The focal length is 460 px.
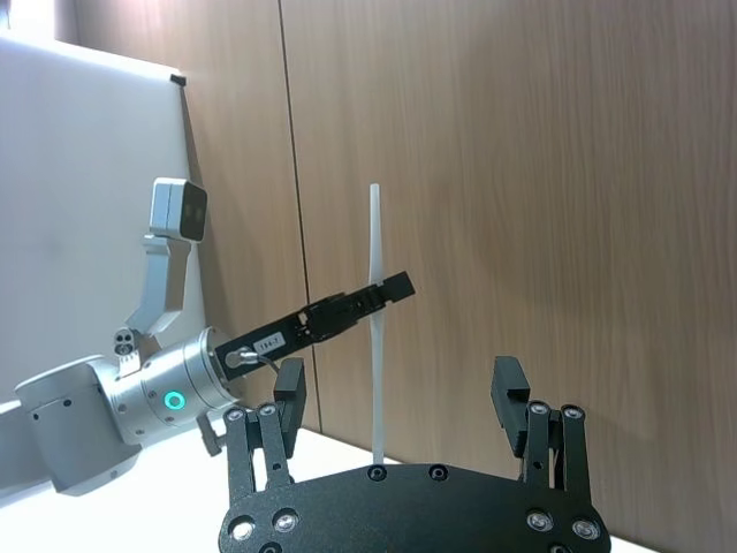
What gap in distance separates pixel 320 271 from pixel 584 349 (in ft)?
1.152

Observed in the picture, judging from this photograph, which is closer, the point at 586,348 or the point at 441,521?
the point at 441,521

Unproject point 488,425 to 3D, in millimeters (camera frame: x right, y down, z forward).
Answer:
(127, 155, 469)

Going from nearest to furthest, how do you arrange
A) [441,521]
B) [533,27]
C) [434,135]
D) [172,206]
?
[441,521] → [172,206] → [533,27] → [434,135]

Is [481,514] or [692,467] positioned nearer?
[481,514]

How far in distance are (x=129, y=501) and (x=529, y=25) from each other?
2.176 ft

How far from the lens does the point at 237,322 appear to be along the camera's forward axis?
815mm

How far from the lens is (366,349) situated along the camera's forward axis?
57.8 cm

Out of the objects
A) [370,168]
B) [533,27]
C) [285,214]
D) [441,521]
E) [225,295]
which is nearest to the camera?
[441,521]

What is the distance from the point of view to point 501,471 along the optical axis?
1.532 feet

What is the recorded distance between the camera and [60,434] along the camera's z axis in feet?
0.917

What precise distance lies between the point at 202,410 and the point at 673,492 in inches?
14.45

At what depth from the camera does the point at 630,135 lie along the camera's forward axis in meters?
0.335

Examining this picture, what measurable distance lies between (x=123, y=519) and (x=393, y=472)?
1.769 feet

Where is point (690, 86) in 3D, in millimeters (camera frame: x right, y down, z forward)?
(219, -129, 304)

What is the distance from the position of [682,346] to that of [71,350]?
79.3 centimetres

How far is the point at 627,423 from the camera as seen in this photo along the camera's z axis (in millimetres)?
371

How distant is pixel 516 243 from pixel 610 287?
0.088 meters

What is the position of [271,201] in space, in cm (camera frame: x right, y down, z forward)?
(-14.3, -11.4, 68.1)

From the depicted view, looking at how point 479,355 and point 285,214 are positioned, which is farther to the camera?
point 285,214

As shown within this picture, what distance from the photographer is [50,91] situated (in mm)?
674

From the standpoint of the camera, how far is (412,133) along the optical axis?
47.9 cm

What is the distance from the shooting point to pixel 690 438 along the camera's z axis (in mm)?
341
